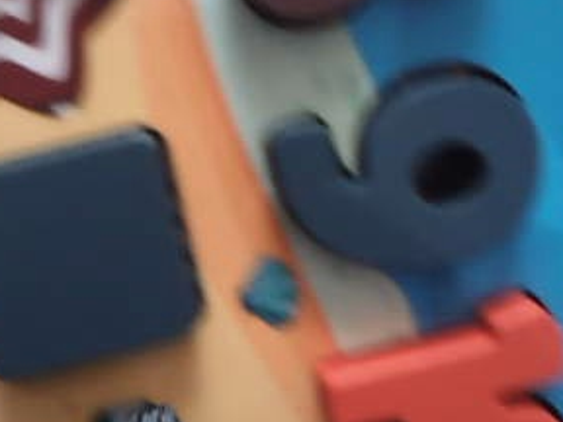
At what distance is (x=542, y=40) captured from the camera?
13.8cm

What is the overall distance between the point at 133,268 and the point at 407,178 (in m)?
0.04

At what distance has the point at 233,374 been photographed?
0.14 metres

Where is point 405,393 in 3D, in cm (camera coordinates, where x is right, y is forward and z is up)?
(1.9, 13.8, -2.8)

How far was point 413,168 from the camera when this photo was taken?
13.3 centimetres

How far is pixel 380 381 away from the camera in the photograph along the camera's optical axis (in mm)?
138

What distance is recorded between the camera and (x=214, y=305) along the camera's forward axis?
0.456 feet

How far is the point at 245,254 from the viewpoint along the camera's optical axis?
138 mm

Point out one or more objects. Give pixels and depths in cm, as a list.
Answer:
- cube (71, 253): 12.7 cm

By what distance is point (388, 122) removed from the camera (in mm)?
131

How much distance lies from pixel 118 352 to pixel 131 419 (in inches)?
0.40

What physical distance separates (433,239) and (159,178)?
0.136 ft

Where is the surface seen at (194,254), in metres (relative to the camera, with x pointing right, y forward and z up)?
(-0.013, 0.136, -0.007)

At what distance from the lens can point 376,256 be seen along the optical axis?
0.13 m

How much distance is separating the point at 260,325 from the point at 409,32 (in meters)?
0.05
